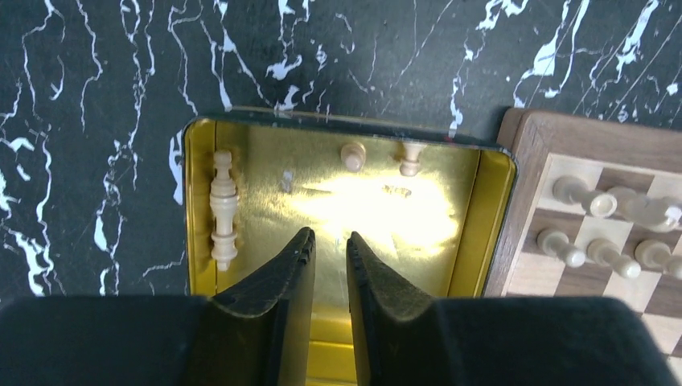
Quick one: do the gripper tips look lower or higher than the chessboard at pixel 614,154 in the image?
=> In the image, the gripper tips appear lower than the chessboard at pixel 614,154.
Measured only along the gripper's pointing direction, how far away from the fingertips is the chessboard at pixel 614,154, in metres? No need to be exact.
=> Around 0.06 metres forward.
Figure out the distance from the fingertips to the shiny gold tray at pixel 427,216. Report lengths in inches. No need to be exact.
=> 4 inches.
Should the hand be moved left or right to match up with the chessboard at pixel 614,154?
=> Easy: right.
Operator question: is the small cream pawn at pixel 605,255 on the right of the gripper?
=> yep
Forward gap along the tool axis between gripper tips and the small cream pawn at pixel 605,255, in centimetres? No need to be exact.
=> 2 centimetres forward.
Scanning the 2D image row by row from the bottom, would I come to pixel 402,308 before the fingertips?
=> Yep.
